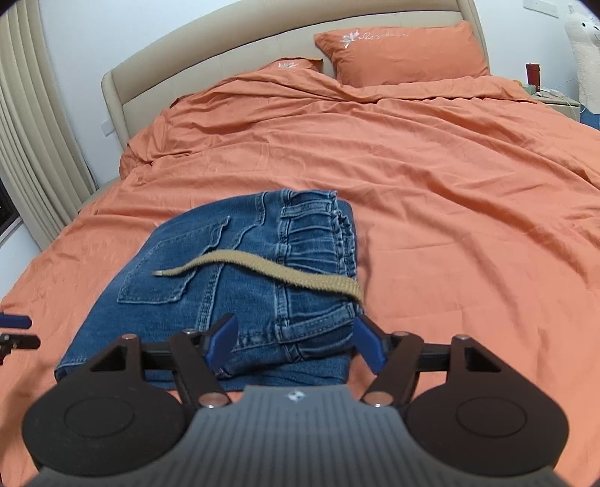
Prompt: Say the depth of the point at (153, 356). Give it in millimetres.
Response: 81 mm.

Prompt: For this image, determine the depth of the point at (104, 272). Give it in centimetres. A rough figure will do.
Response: Close to 41 cm.

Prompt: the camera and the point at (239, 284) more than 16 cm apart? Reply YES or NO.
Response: YES

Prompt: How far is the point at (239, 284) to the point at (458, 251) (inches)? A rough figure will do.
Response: Close to 8 in.

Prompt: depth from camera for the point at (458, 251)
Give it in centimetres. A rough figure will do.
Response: It's 23 cm away.

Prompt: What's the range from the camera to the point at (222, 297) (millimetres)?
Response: 224 mm.

